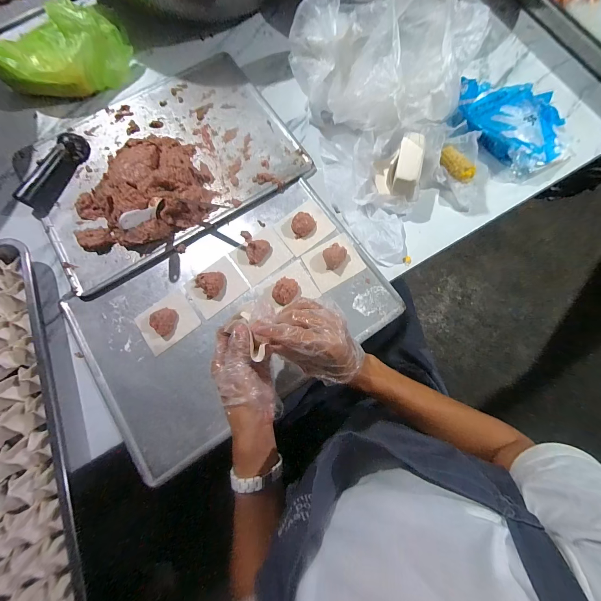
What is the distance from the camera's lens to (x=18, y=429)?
0.388 metres

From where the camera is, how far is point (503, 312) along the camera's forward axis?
1.137 meters

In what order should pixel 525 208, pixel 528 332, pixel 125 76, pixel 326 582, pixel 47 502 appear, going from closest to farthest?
pixel 326 582 → pixel 47 502 → pixel 125 76 → pixel 528 332 → pixel 525 208

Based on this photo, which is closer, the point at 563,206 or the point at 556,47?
the point at 556,47

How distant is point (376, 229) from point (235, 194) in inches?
9.95

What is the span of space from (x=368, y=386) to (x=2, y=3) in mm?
1042

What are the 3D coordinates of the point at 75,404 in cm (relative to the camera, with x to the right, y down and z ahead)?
(-33.9, 15.6, 42.1)

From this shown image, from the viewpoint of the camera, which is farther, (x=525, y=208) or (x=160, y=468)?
(x=525, y=208)

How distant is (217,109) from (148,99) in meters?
0.135

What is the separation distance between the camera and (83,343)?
0.441 m

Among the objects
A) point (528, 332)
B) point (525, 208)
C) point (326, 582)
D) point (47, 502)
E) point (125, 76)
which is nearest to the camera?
point (326, 582)

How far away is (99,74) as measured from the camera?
519mm

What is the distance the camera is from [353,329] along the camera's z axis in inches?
17.05

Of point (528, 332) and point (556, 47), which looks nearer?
point (556, 47)

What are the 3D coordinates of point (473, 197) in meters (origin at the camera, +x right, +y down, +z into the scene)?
(0.302, -0.181, 0.488)

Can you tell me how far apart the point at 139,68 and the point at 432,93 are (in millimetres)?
571

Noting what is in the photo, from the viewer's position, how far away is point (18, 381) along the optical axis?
0.401 m

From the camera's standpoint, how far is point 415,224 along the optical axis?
48.3 centimetres

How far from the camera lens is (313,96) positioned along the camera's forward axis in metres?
0.475

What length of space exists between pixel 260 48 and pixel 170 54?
7.28 inches

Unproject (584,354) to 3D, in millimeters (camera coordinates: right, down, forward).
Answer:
(1190, 227, 1172)

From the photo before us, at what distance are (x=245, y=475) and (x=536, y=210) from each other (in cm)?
157.8

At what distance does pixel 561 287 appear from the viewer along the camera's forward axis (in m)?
1.187
